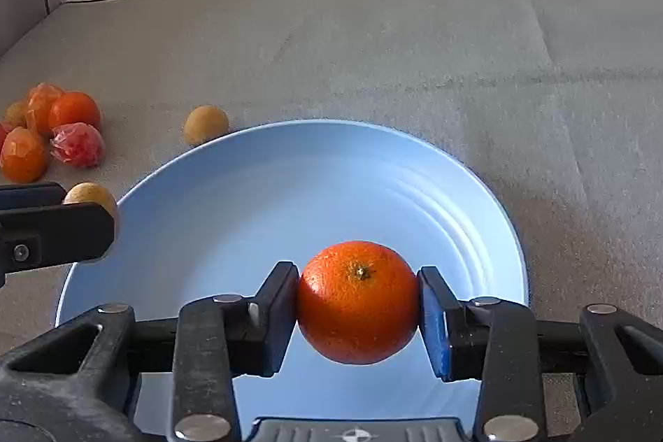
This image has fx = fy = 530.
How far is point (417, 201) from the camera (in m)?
0.247
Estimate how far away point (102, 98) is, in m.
0.378
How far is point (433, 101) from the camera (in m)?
0.317
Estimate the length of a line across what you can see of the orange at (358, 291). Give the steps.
Real size ≈ 3.2 cm
Endpoints: (358, 241), (358, 364)
Size in the image = 364 - 241 = 123 px
